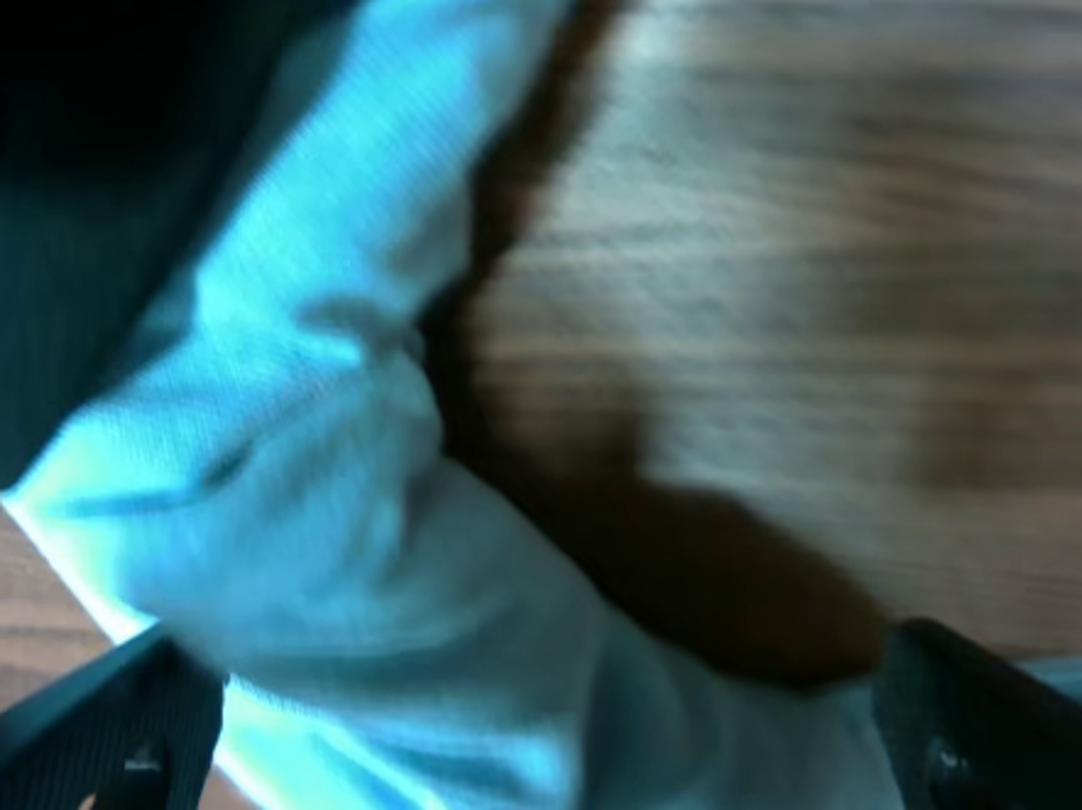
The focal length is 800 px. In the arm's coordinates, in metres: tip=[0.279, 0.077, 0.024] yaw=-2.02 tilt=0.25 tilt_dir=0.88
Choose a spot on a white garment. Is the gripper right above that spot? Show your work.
White garment: at (243, 502)
Where the gripper would land: (603, 508)
Offset right in the picture ≈ -0.036 m
Offset up in the picture ≈ 0.017 m
Picture right, in the arm's axes = (cos(yaw), sin(yaw)) = (cos(-2.02), sin(-2.02)) = (-0.434, -0.901)
Picture up, in the arm's axes = (-sin(yaw), cos(yaw)) = (0.901, -0.434)
Move = offset right * picture right + offset up * picture up = -0.036 * (-0.434, -0.901) + 0.017 * (0.901, -0.434) = (0.031, 0.025) m
New position = tip + move = (0.279, 0.077) + (0.031, 0.025) = (0.310, 0.102) m
Distance to move = sqrt(0.031^2 + 0.025^2) = 0.040 m
Lined up (within 0.02 m)? 0.040 >= 0.02, so no
